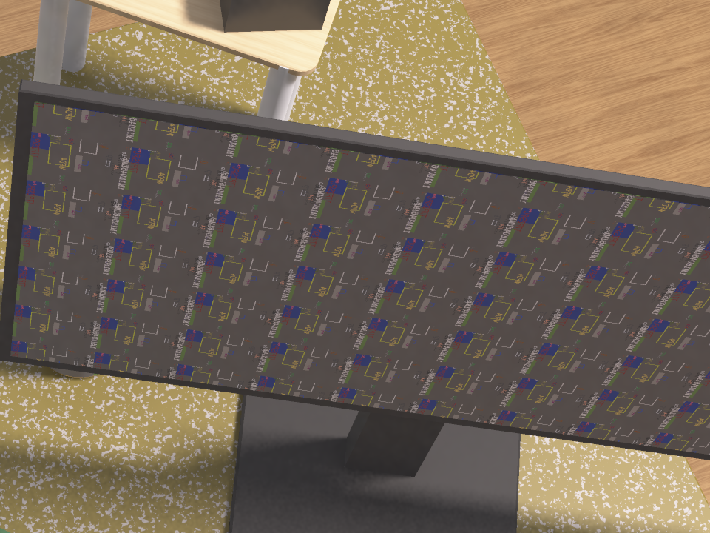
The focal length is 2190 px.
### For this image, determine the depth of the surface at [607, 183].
4.1ft

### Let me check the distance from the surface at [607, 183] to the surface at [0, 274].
2.1ft

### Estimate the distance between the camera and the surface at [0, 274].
5.6ft

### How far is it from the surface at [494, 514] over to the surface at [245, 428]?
0.7ft

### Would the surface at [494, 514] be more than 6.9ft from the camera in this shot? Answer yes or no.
no

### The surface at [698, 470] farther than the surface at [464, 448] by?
3.1ft

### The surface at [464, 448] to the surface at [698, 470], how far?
3.3ft

